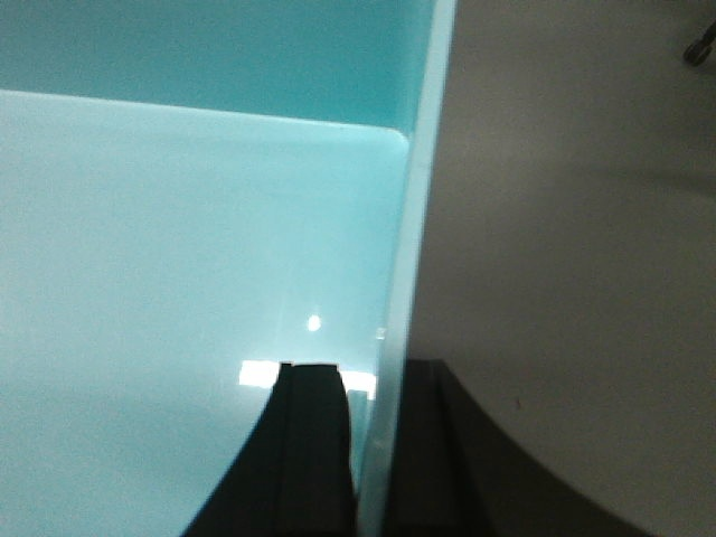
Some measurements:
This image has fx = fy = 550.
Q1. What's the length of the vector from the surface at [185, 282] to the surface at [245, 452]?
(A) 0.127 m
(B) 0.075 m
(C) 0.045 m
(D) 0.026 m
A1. (A) 0.127 m

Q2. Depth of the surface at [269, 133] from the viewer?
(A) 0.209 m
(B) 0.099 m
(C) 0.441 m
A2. (A) 0.209 m

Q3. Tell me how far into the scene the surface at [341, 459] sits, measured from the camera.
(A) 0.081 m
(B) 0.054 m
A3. (A) 0.081 m

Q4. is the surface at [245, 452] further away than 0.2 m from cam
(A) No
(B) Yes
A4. (A) No

